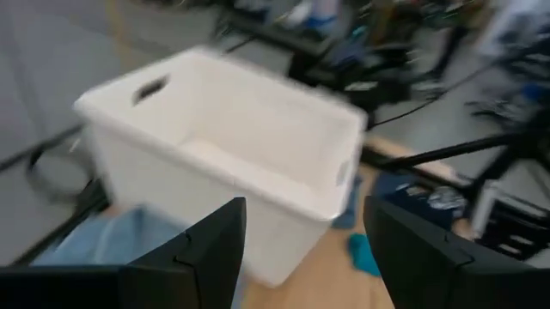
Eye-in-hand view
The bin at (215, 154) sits 0.660 m from the camera.
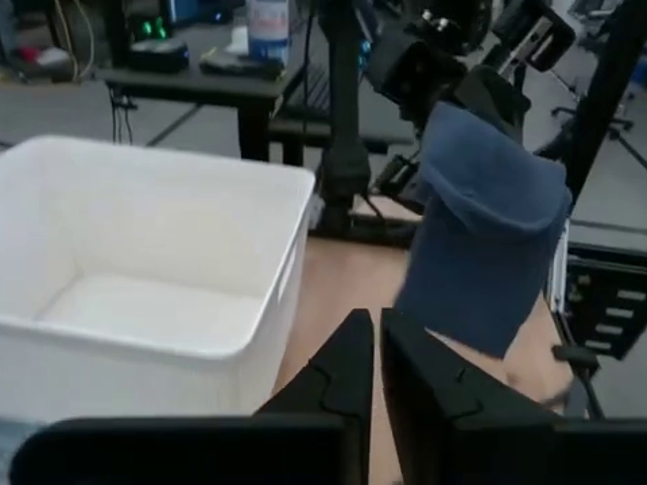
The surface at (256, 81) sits 1.091 m from the camera.
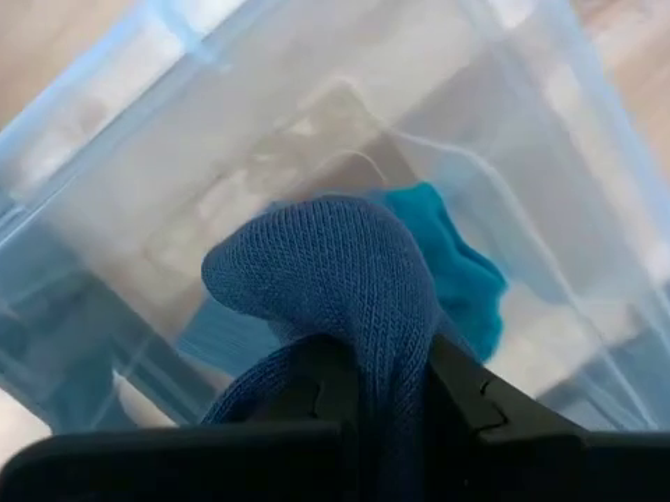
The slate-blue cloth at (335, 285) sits 0.090 m from the camera.
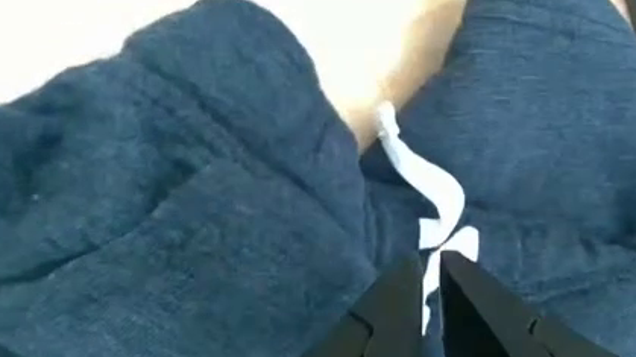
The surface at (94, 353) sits 0.087 m from the camera.
